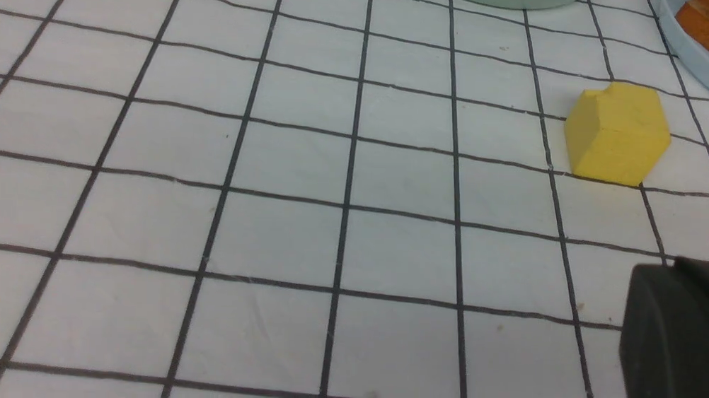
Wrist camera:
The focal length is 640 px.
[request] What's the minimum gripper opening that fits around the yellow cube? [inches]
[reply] about 2.0 in
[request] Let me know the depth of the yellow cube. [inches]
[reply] about 11.2 in
